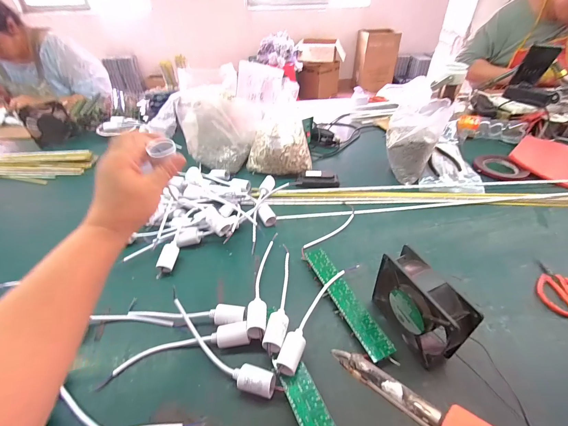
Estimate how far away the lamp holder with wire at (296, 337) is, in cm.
40.7
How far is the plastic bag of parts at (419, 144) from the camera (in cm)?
66.8
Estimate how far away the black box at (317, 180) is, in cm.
68.0
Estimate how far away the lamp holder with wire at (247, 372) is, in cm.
36.8
